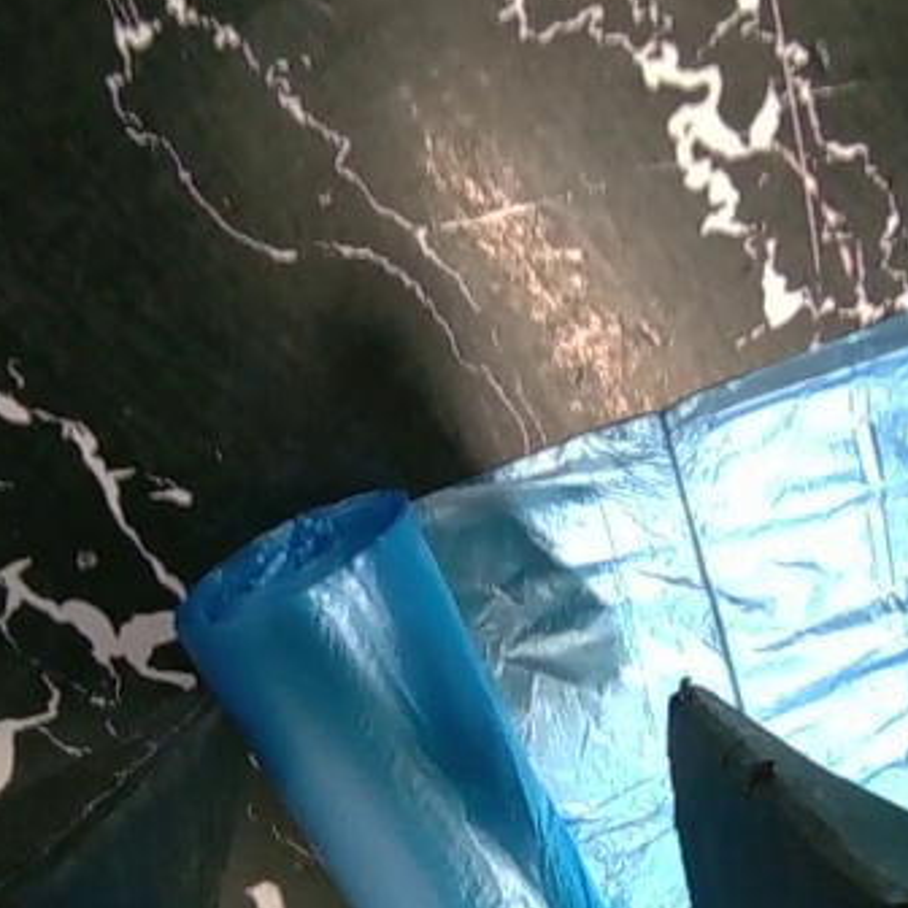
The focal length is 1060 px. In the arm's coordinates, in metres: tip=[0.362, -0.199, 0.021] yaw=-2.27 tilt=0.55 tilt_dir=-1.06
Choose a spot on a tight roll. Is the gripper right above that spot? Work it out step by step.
Tight roll: at (331, 641)
Where the gripper would land: (449, 708)
Error right in the picture ≈ -0.018 m
Error up in the picture ≈ 0.020 m
Picture right, in the arm's axes = (cos(yaw), sin(yaw)) = (cos(-2.27), sin(-2.27)) = (-0.644, -0.765)
Picture up, in the arm's axes = (-sin(yaw), cos(yaw)) = (0.765, -0.644)
Move = error right · picture right + error up · picture up = -0.018 · (-0.644, -0.765) + 0.020 · (0.765, -0.644) = (0.027, 0.001) m
New position = tip + move = (0.362, -0.199) + (0.027, 0.001) = (0.389, -0.198) m
Distance to move = √(0.027² + 0.001²) = 0.027 m
Lined up (within 0.02 m)? 0.027 ≥ 0.02, so no
